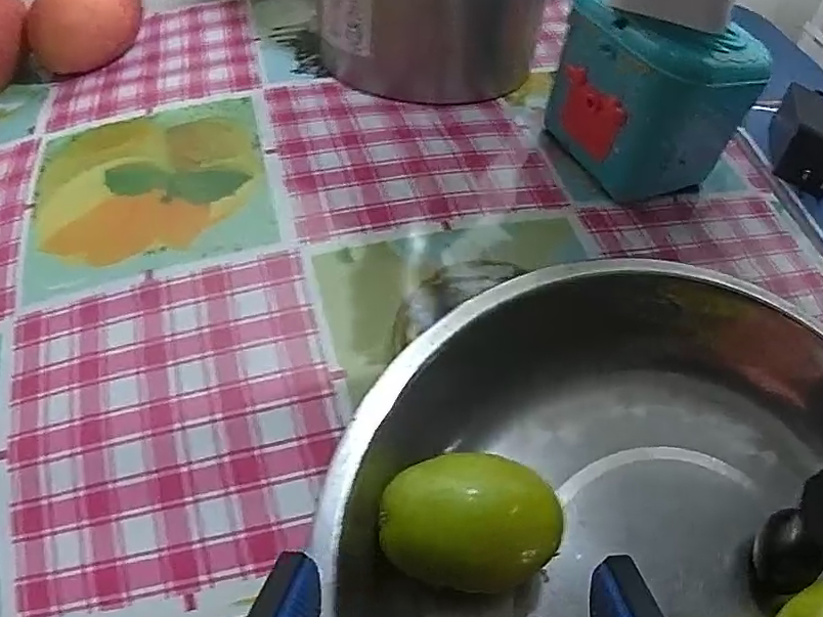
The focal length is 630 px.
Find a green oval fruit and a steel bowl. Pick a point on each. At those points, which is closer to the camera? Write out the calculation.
Green oval fruit: at (475, 522), depth ~ 16.2 cm
Steel bowl: at (674, 402), depth ~ 22.8 cm
Depths: 16.2 < 22.8
Closer: green oval fruit
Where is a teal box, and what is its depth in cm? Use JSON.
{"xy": [651, 97], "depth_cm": 22.7}
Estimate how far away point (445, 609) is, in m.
0.182
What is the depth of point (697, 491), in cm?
21.3
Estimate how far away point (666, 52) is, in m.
0.211
